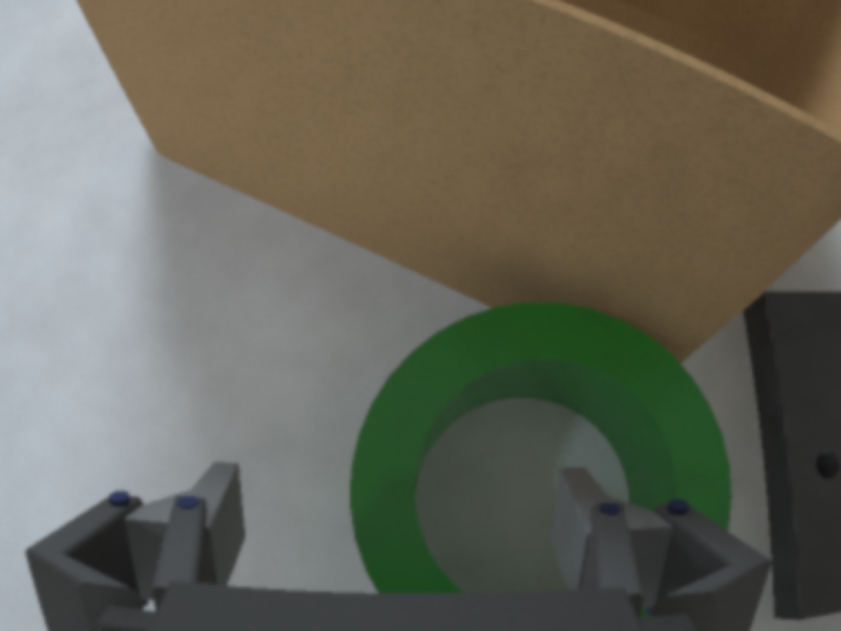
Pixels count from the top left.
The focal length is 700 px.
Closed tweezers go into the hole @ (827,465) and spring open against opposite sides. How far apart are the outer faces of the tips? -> 0.01m
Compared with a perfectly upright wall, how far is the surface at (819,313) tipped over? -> 90 degrees
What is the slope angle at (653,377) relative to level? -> 0 degrees
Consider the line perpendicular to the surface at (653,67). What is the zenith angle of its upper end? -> 90 degrees
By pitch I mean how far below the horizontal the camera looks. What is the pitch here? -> 69 degrees
